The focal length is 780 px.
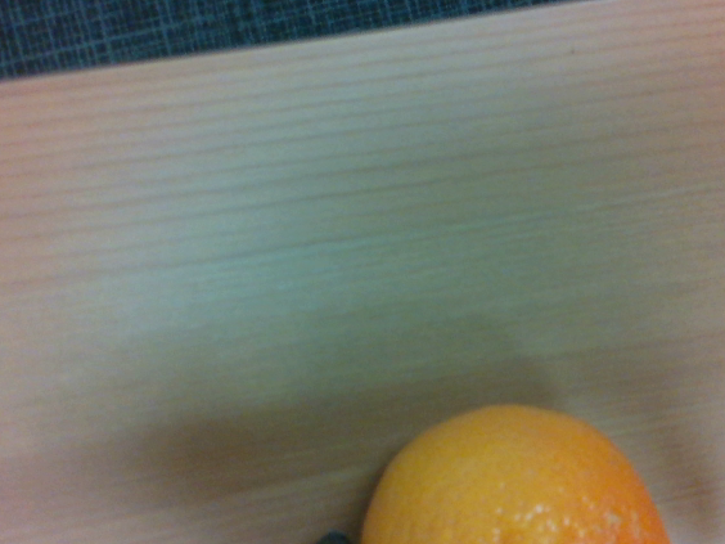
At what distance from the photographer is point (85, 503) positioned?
12.4 centimetres

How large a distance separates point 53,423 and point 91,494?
0.013 meters

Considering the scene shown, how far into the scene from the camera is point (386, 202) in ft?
0.409

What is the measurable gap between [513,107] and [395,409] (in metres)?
0.052

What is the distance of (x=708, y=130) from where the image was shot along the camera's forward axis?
0.127 metres

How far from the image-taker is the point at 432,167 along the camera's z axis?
0.125 m

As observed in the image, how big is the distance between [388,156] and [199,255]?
3.4cm

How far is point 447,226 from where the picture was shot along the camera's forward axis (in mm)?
125

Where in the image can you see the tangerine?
(517, 494)

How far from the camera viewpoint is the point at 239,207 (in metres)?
0.123

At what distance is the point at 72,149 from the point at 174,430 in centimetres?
4.6

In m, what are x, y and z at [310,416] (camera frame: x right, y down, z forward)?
(-0.008, 0.023, 0.125)

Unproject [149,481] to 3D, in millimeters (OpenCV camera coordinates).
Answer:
(-33, 33, 124)

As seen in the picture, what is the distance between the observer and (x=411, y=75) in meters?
0.124

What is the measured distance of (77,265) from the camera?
122 mm
